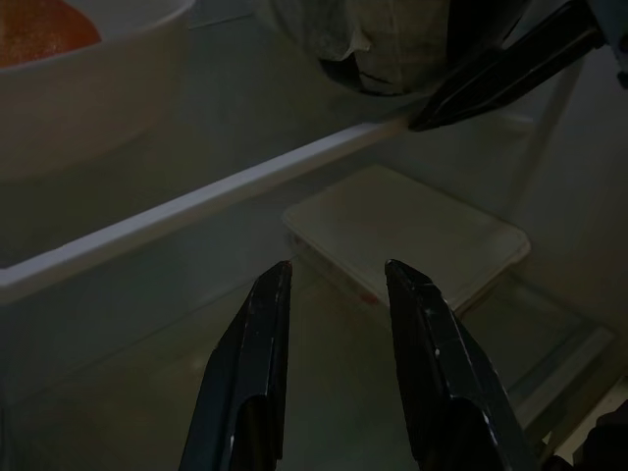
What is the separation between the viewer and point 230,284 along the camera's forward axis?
1.294 feet

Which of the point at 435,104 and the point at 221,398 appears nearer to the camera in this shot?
the point at 221,398

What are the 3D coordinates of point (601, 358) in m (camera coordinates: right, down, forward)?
(0.191, 0.083, 0.268)

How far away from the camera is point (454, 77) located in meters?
0.146

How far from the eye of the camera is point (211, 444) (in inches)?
2.41

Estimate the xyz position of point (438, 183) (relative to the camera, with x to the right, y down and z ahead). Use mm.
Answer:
(106, -45, 352)

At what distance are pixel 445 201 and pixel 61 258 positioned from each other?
0.972ft

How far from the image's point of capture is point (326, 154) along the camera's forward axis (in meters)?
0.141

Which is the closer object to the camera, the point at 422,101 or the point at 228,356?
the point at 228,356

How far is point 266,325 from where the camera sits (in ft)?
0.259

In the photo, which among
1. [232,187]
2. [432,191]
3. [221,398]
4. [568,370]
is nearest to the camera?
[221,398]

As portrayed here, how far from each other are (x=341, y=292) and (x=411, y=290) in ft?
0.849

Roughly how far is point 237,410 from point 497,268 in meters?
0.258

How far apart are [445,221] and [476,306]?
0.232ft

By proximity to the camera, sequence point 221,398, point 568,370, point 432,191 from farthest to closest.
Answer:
point 432,191 > point 568,370 > point 221,398

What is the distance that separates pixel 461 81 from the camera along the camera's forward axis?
0.144 metres

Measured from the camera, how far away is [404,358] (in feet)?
0.286

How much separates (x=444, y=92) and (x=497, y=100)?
0.018 m

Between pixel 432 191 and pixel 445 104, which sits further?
pixel 432 191

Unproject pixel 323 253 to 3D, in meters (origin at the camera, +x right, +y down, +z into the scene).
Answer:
(0.005, 0.015, 0.323)

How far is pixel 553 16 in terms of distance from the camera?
0.416 feet

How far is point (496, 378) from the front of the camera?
0.070 m

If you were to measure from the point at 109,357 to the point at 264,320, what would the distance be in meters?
0.338
